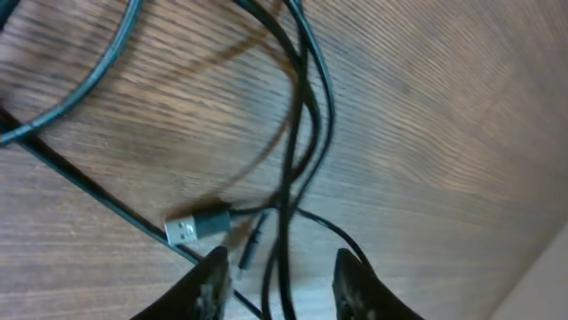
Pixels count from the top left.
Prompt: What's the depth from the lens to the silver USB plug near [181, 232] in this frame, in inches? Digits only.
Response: 5.2

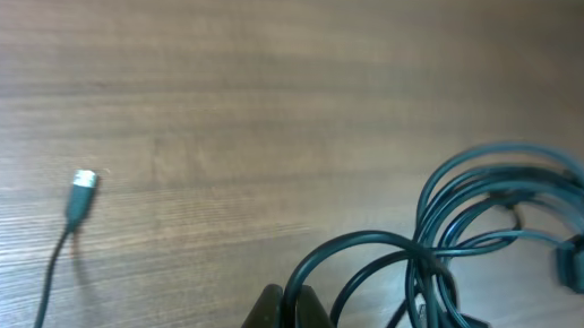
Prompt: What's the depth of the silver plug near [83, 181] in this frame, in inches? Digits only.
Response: 11.4

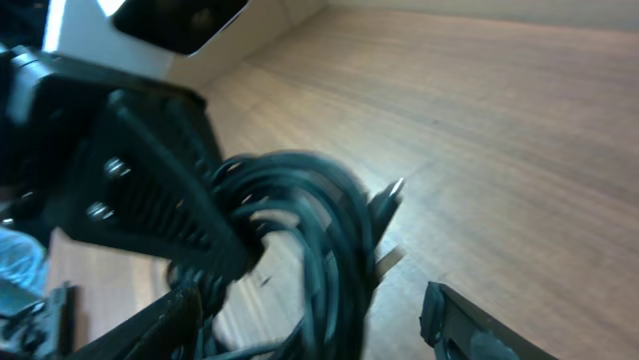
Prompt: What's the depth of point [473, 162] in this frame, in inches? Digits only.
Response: 13.3

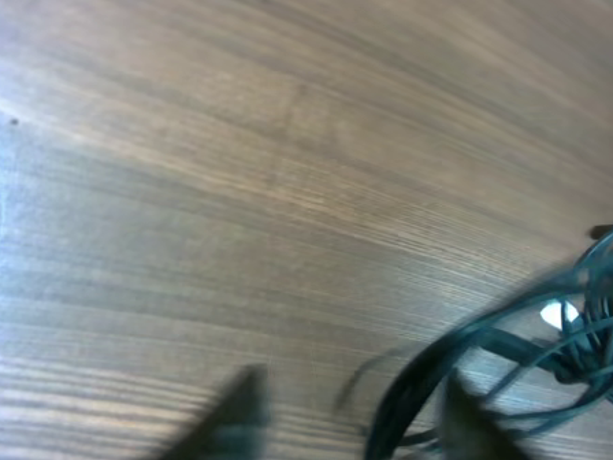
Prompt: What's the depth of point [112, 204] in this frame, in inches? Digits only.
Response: 10.9

